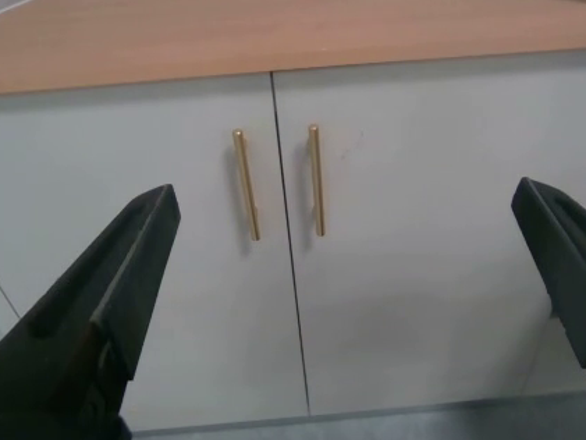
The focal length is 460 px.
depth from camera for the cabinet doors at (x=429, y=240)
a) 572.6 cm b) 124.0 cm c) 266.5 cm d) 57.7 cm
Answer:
d
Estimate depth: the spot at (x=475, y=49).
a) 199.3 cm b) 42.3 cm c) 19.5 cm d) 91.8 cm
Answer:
b
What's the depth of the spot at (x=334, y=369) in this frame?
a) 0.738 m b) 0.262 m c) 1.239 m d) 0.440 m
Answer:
a
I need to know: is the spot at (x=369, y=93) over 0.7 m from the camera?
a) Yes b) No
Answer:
b
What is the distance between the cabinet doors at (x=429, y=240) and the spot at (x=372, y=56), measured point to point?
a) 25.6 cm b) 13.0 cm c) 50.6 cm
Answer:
a
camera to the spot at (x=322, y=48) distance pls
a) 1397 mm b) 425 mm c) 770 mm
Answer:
b
